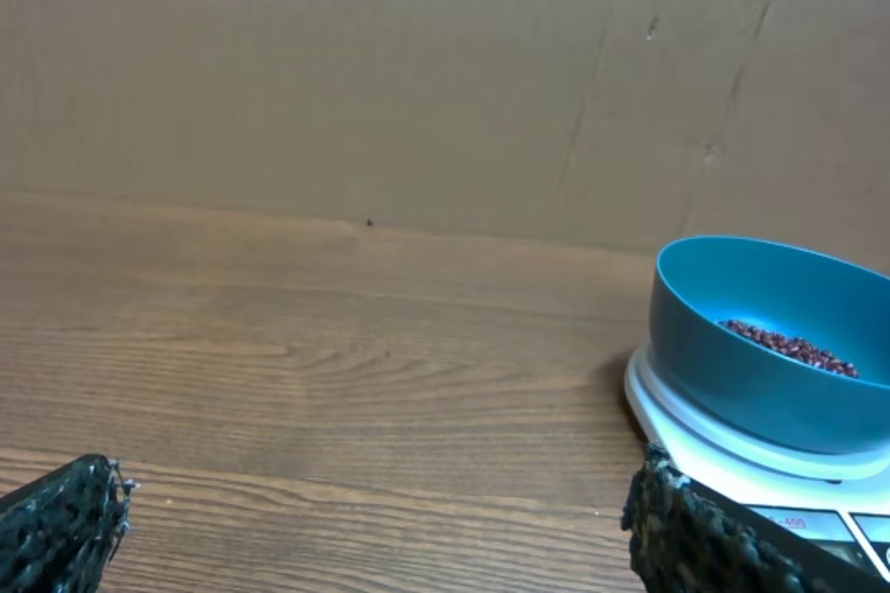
In the left-right direction, the blue bowl at 772,285 is displaced from the claw by 28.2 centimetres right.
Before approaching the scale at 831,496, the arm must first move 24.2 centimetres right and 14.8 centimetres down.
Moving straight along its axis, the tool tip reaches the level of the blue bowl at 772,285 after 27.7 centimetres.
The remaining forward travel before the fingers are even with the scale at 831,496 is 13.8 centimetres.
